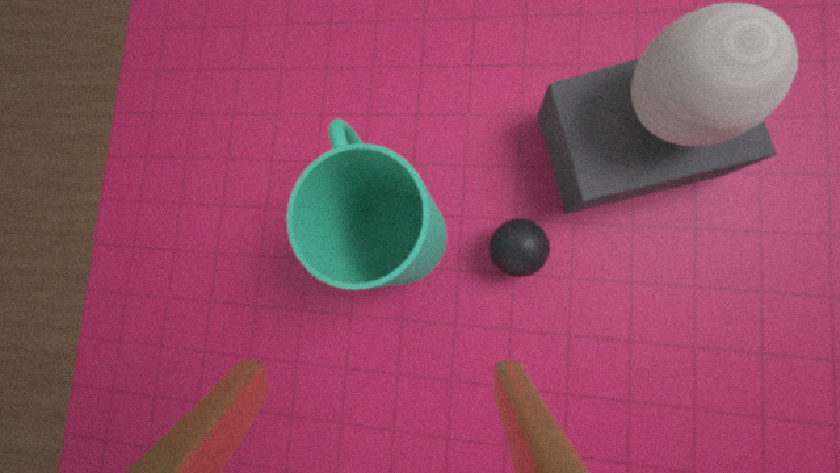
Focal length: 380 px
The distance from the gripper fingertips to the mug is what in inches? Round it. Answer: 9
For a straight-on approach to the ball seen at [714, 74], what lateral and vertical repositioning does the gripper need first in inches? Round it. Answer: right by 6, then up by 3
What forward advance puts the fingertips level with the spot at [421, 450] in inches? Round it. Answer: 6
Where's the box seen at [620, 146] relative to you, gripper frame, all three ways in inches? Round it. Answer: right by 5, then up by 2, then forward by 7
